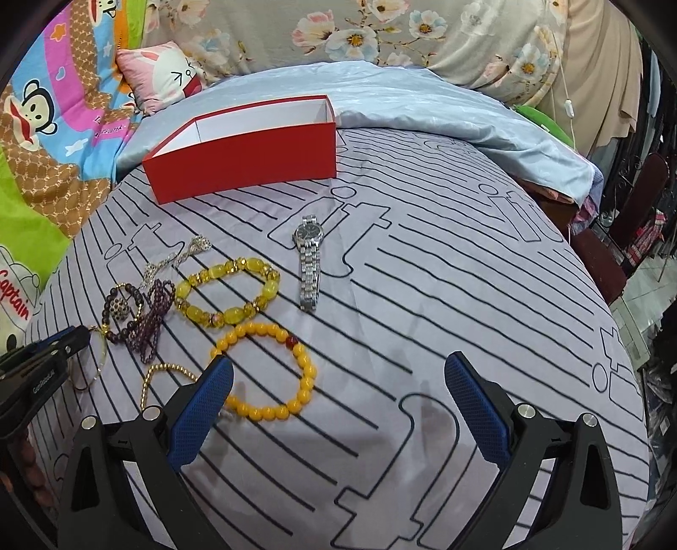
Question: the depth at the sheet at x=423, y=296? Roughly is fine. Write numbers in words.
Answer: seventeen centimetres

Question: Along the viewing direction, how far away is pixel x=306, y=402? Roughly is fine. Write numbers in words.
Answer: thirteen centimetres

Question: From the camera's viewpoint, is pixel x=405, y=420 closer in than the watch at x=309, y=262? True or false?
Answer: true

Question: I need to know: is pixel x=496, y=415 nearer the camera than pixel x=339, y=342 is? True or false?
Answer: true

